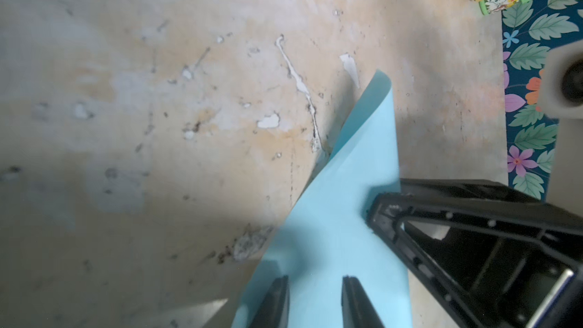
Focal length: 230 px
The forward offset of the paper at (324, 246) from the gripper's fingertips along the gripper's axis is 1.7cm.
